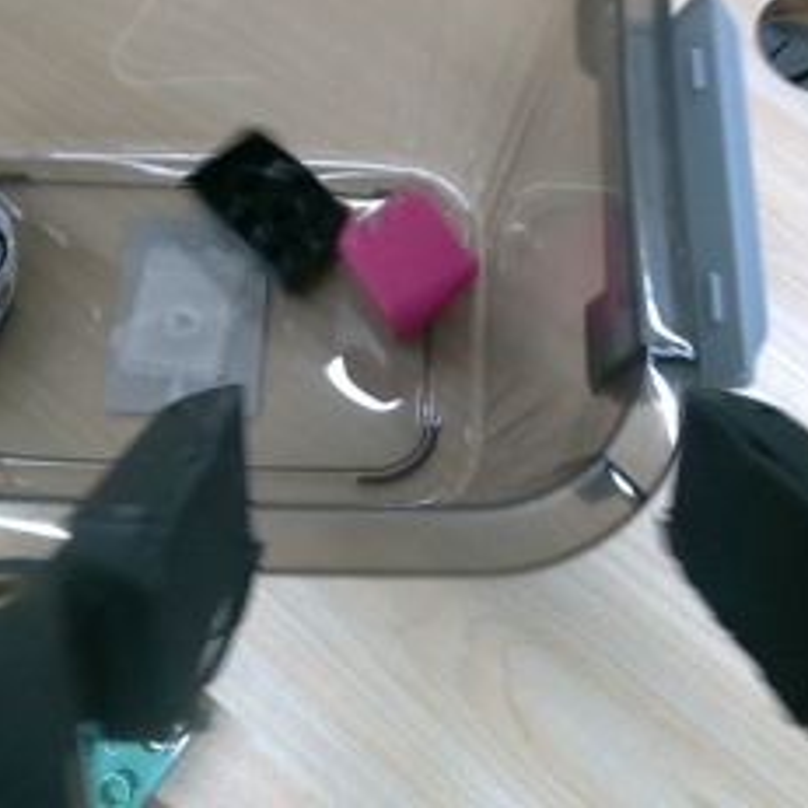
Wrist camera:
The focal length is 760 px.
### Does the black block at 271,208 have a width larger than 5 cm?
no

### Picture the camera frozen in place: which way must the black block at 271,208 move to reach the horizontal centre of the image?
right

